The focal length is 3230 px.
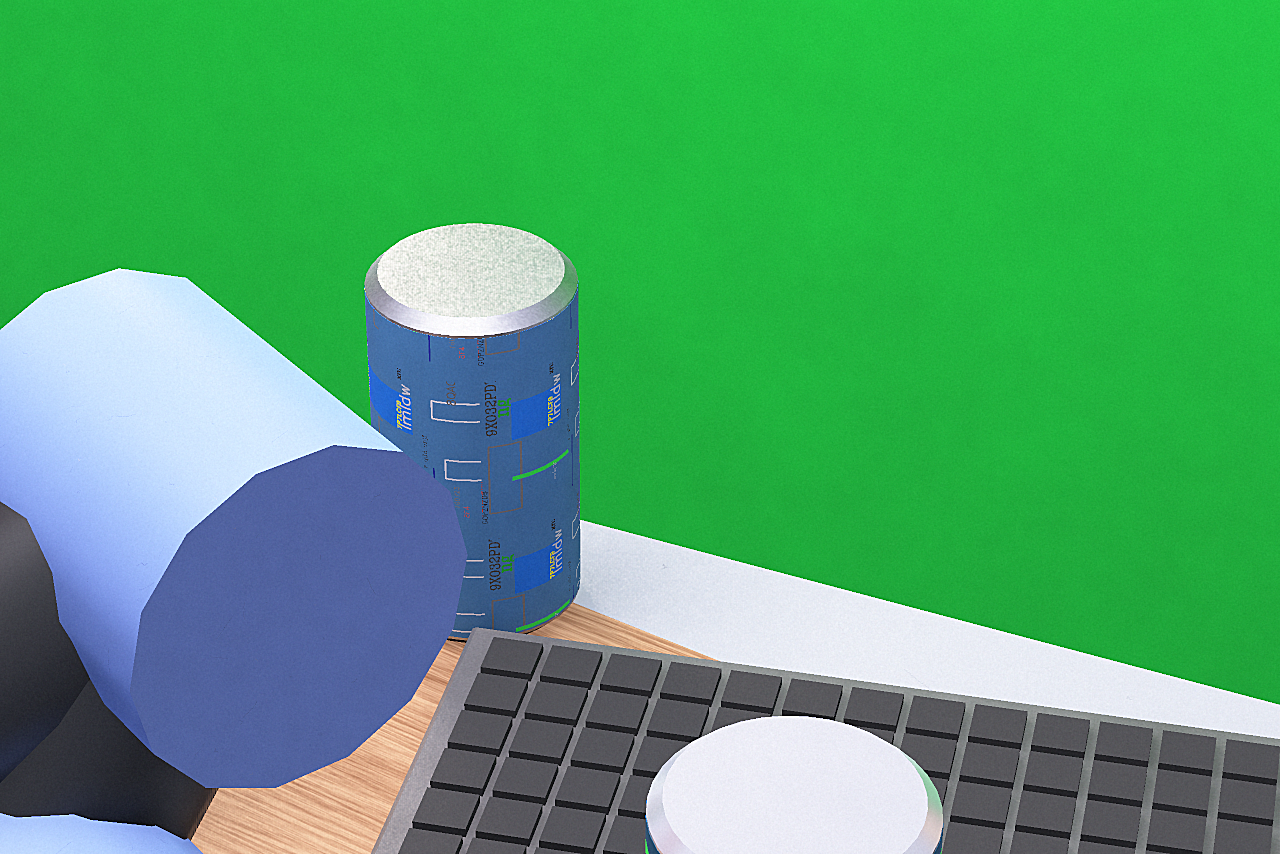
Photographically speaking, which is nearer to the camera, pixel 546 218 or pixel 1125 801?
pixel 1125 801

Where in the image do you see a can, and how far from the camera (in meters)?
(487,406), 0.986 meters

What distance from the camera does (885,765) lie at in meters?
0.813

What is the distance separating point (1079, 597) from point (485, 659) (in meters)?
0.445

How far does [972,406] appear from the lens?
1355 mm

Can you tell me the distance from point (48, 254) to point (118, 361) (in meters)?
0.920

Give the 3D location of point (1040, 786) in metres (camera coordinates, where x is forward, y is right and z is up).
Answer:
(0.953, 0.118, -0.106)

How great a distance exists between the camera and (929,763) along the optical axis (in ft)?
3.155

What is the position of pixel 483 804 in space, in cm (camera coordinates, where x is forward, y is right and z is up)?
(95.0, -4.6, -11.1)

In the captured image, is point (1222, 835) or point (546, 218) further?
point (546, 218)

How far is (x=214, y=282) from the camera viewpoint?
1501mm

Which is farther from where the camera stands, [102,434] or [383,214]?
[383,214]

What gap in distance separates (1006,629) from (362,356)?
1.054 feet

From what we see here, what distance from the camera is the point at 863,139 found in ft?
4.305

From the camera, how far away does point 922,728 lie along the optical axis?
3.201 ft

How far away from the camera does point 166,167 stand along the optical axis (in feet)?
4.850

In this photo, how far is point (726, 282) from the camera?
4.518 feet

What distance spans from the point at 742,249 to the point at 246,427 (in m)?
0.761
